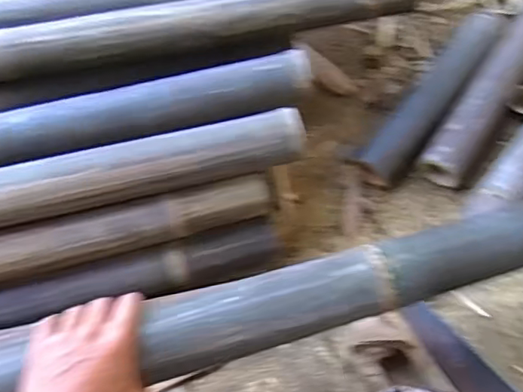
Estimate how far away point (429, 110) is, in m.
0.95
